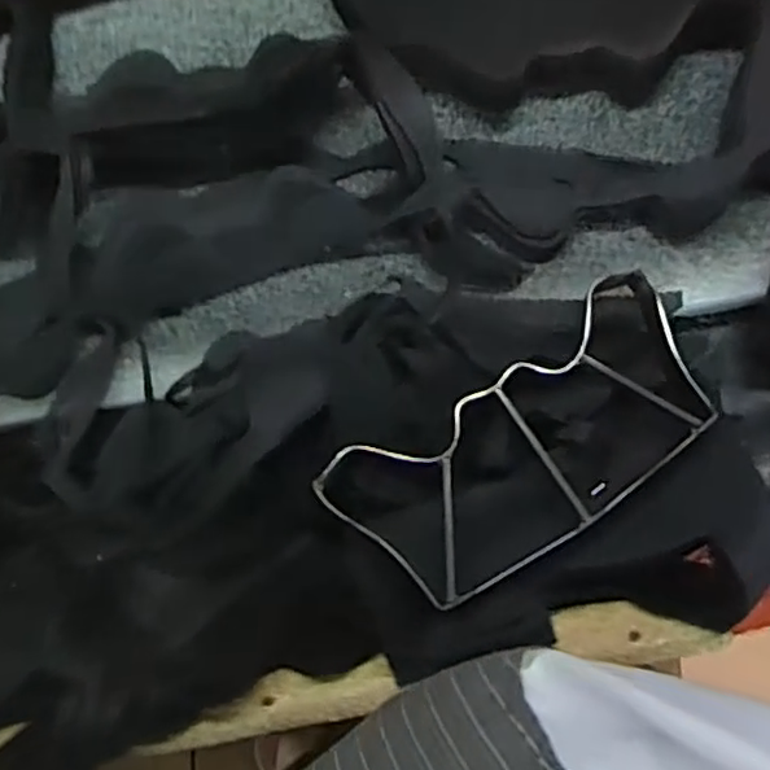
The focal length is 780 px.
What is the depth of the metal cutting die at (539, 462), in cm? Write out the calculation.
Opposite edges: (328, 511), (659, 295)
Physical size: about 25.8 cm
Apparent size = sqrt((659 - 328)^2 + (511 - 295)^2) = 395 px
Depth = focal length * physical size / apparent size = 780 * 25.8 / 395 = 50.9 cm
